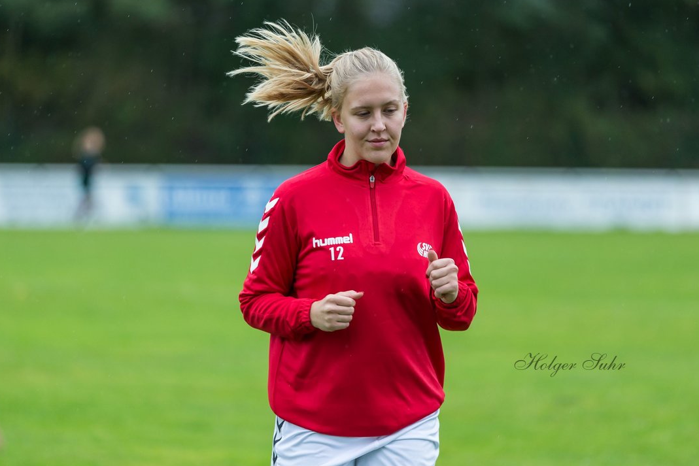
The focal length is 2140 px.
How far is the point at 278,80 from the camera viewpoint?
8.27m

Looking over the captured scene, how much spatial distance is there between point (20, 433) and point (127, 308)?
11.6 metres

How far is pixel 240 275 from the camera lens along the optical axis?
3317 centimetres

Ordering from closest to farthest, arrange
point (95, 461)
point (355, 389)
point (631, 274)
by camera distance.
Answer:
point (355, 389)
point (95, 461)
point (631, 274)

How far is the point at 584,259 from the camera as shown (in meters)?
38.3

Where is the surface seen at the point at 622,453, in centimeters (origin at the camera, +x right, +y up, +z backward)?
(187, -151, -1468)

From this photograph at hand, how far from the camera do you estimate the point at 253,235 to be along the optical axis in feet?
154

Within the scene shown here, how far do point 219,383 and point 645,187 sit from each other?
34520mm

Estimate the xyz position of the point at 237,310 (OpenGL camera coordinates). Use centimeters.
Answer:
(-143, -99, -2737)

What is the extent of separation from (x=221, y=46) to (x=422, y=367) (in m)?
72.7

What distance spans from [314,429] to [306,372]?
214mm

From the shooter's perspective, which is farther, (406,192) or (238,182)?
(238,182)

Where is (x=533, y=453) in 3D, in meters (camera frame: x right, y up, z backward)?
(1.27, -1.52, -14.82)

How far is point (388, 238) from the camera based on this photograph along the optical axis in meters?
7.59

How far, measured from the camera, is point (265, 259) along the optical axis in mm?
7713

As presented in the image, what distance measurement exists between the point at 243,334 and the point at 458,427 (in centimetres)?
833

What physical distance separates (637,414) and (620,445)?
182 cm

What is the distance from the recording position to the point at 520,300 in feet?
95.1

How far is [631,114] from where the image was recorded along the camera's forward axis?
79182mm

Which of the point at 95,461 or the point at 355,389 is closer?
the point at 355,389

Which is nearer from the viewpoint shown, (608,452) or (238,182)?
(608,452)

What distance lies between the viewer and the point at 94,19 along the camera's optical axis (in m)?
77.9

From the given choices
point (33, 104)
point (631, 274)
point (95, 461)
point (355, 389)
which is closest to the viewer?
point (355, 389)
